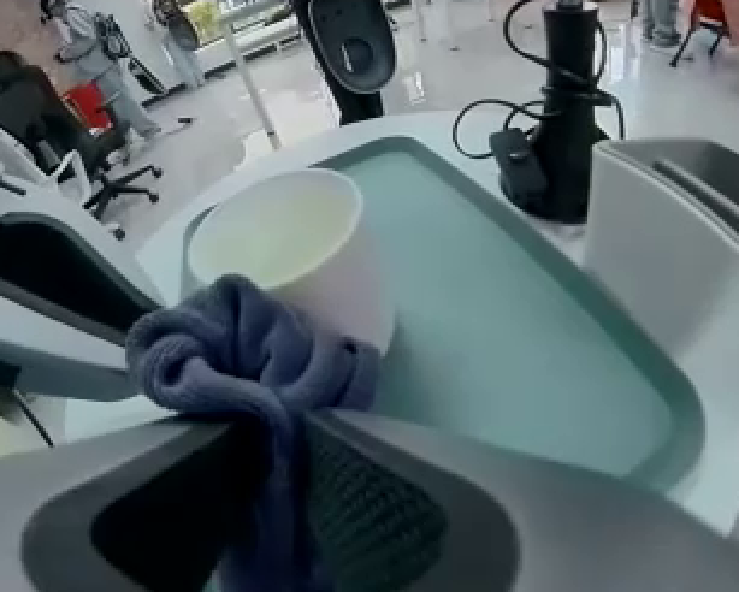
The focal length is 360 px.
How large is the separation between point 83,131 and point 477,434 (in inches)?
82.69

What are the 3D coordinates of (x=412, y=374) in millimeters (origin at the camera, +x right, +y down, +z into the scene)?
(23, 41, 200)

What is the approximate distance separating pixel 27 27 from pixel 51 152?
2791mm

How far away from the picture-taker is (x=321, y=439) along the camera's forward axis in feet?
0.338

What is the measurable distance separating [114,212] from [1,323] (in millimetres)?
2276

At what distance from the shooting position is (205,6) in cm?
300.4

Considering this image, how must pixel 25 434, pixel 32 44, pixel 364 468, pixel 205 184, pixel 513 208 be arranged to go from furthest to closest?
pixel 32 44 > pixel 205 184 > pixel 25 434 > pixel 513 208 > pixel 364 468

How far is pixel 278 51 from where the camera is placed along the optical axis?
3.432 meters

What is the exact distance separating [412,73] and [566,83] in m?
2.422

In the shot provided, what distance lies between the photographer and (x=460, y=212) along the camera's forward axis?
0.279 m

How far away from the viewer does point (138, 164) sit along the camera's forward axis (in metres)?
2.256

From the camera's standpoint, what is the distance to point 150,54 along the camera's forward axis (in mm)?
3152

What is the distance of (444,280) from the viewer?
9.43 inches

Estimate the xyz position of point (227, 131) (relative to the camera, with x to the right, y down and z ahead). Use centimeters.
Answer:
(-98.8, -118.1, 228.5)

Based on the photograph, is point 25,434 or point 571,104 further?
point 25,434

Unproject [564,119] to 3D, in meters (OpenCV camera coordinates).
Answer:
(0.136, -0.110, 0.223)

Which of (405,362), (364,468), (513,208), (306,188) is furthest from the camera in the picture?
(513,208)

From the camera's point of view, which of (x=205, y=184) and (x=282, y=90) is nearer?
(x=205, y=184)

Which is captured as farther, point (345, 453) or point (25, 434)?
point (25, 434)

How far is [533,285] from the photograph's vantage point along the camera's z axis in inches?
8.81

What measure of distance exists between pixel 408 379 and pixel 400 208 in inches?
5.94

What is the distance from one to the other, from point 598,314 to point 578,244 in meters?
0.053

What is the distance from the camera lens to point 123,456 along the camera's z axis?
6.5 centimetres
